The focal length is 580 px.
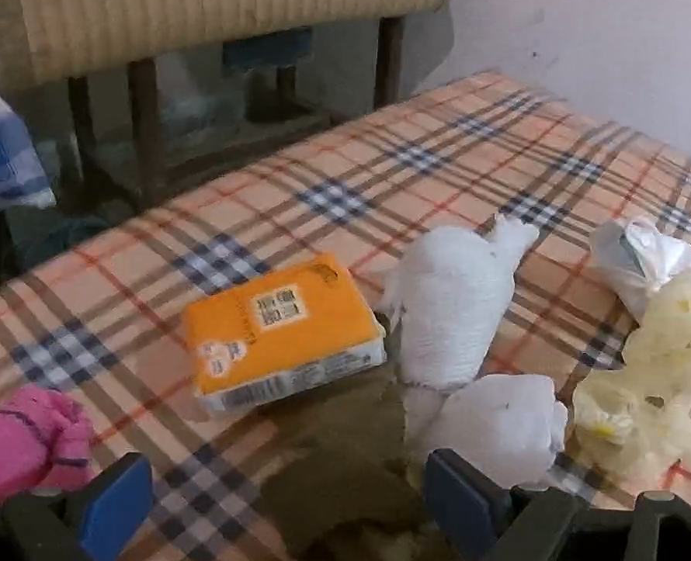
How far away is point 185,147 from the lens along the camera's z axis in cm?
140.4

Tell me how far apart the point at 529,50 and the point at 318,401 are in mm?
1012

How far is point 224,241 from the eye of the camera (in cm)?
32.5

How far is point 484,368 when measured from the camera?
10.75 inches

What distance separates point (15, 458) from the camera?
15.0 cm

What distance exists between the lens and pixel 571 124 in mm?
533

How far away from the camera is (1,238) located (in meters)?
0.775

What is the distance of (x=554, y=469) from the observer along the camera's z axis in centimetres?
22.9

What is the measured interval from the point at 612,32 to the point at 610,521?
1.062 meters

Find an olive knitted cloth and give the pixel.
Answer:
(348, 486)

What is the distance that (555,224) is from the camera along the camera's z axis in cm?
38.1

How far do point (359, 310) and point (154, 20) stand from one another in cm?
59.9

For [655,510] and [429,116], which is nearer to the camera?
[655,510]

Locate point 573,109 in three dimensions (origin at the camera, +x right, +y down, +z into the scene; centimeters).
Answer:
(25.2, -19.0, 58.6)

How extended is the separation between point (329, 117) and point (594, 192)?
970 millimetres

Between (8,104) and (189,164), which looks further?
(189,164)

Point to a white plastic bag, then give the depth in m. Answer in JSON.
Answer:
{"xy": [643, 261], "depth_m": 0.278}

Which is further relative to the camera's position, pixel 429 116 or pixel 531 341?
pixel 429 116

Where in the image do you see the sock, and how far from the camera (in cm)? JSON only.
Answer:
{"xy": [14, 455], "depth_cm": 15.0}

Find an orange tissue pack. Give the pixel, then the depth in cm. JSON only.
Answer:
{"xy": [282, 334], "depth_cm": 23.2}

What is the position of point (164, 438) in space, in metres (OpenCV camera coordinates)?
(-0.073, 0.064, 0.222)
